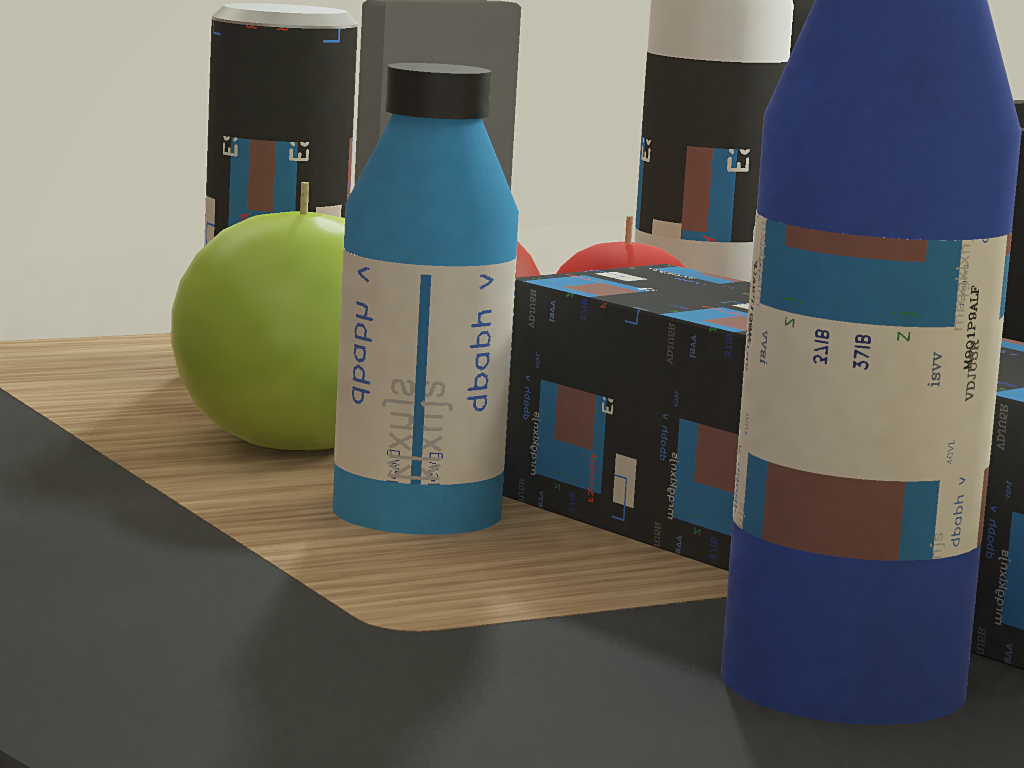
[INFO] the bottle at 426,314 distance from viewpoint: 28.4 inches.
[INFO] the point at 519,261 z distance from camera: 35.4 inches.
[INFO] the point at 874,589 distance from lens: 23.2 inches.
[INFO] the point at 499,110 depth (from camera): 107.5 inches.
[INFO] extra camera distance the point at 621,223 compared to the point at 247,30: 237.4 inches.
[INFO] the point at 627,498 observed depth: 29.2 inches.
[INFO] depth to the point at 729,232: 41.7 inches.
